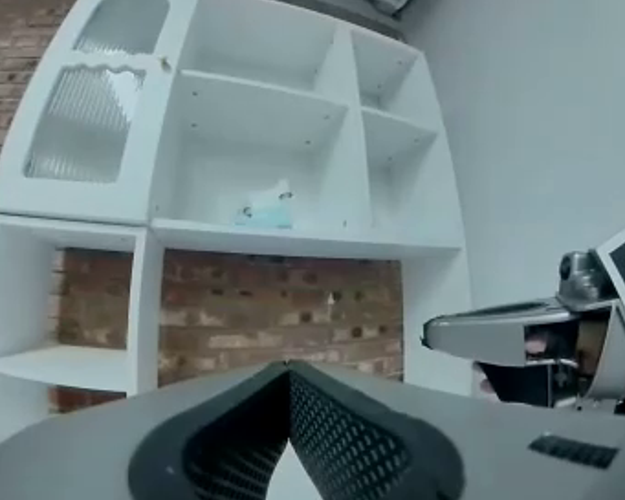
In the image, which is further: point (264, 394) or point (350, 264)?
point (350, 264)

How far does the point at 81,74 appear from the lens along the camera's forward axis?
0.37 m

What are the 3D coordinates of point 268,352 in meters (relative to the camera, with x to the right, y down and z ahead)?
(-0.120, 0.291, 0.754)

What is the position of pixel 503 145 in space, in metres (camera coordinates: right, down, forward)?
(0.698, -0.363, 0.863)

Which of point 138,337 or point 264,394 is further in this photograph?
point 138,337

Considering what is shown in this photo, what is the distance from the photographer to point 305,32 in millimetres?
664

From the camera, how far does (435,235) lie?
724 millimetres

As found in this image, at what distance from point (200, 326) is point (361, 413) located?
2.326ft

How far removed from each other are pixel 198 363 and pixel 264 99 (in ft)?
2.23

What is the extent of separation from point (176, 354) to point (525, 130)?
50.47 inches

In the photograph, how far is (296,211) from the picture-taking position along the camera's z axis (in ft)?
2.50

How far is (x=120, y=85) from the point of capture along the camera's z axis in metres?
0.40

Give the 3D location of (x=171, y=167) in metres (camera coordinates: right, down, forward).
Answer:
(-0.318, -0.184, 0.558)

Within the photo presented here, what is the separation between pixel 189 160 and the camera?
2.172 ft

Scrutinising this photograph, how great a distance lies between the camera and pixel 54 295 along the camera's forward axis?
21.10 inches

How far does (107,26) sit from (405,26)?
1511 mm

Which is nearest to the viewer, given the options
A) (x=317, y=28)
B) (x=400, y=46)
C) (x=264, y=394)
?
(x=264, y=394)

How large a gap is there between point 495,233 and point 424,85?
57.1cm

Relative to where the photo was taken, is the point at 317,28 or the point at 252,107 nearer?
the point at 252,107

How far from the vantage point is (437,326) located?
202 millimetres

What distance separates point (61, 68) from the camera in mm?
342

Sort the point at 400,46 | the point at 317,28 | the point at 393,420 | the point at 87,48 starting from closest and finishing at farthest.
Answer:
the point at 393,420 → the point at 87,48 → the point at 317,28 → the point at 400,46

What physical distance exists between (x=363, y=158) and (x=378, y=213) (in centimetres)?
30.7
